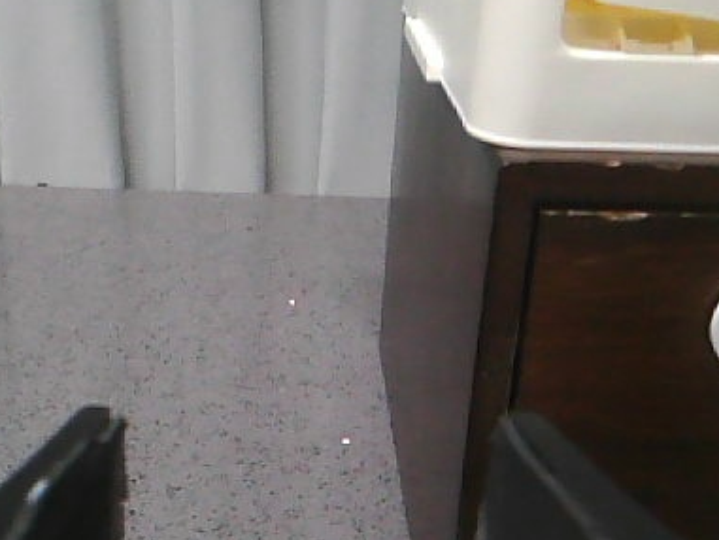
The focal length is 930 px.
Is the spot at (219,25) out past 20in from the camera?
a: No
b: Yes
b: Yes

Is the spot at (95,304) nearer the camera than the spot at (99,163), or is it the reverse?
a: the spot at (95,304)
b: the spot at (99,163)
a: the spot at (95,304)

Work out how far the spot at (695,180) is from the camera's viewpoint.
a: 5.7in
b: 10.7in
b: 10.7in

Taking depth into account, what's the distance between the spot at (695,180) and the spot at (99,163)?
a: 11.0in
b: 23.5in
c: 50.1in
b: 23.5in

Determine whether the spot at (33,242) is located at a distance greater than 18in from the camera.
a: Yes
b: No
a: Yes

Which is further into the scene, the spot at (306,346) or the spot at (597,78)?
a: the spot at (306,346)
b: the spot at (597,78)
a: the spot at (306,346)

Compute the norm of the vector from the spot at (306,346) to the spot at (95,304).
a: 3.6in
b: 2.3in
c: 5.8in
d: 9.3in
c: 5.8in

dist the spot at (597,78) to the spot at (33,242)?
a: 20.6in
b: 34.0in
c: 56.0in
d: 92.1in
a: 20.6in

